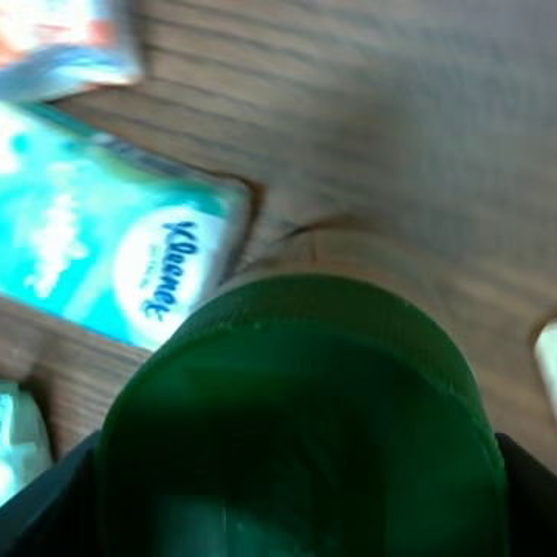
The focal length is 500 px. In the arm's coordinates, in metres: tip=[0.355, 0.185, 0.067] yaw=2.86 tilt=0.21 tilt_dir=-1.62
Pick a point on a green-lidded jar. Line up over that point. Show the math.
Green-lidded jar: pixel (296, 443)
Going straight down, the gripper lands at: (326, 334)
Offset right in the image ≈ -0.001 m
Offset up in the image ≈ 0.021 m (as if seen from straight overhead; perspective puts the point's pixel below the landing spot)
Image right, in the arm's axes = (cos(yaw), sin(yaw)) = (cos(2.86), sin(2.86)) = (-0.961, 0.278)
Image up, in the arm's axes = (-sin(yaw), cos(yaw)) = (-0.278, -0.961)
Move = offset right · image right + offset up · image up = -0.001 · (-0.961, 0.278) + 0.021 · (-0.278, -0.961) = (-0.005, -0.020) m
Goal = tip + move = (0.355, 0.185) + (-0.005, -0.020) = (0.350, 0.165) m
Length of the move = √((-0.005)² + (-0.020)²) = 0.021 m
Lined up already (within 0.02 m)? 0.021 ≥ 0.02, so no
